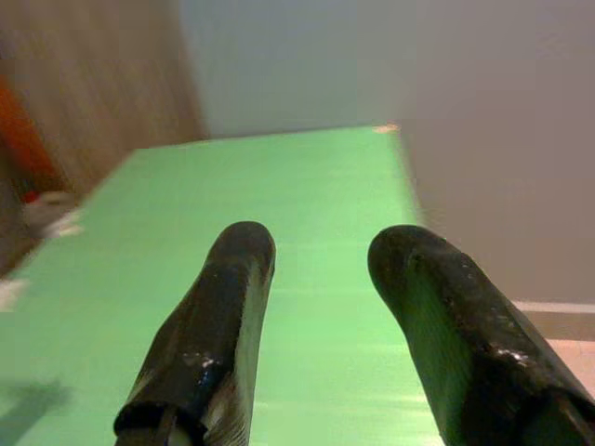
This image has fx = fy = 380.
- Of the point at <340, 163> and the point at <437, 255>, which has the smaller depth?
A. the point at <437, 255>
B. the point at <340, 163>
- A
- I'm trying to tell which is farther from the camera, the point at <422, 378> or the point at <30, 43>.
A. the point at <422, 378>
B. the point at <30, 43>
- B
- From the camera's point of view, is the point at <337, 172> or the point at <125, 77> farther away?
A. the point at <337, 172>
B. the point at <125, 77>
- B
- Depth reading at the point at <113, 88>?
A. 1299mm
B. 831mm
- B
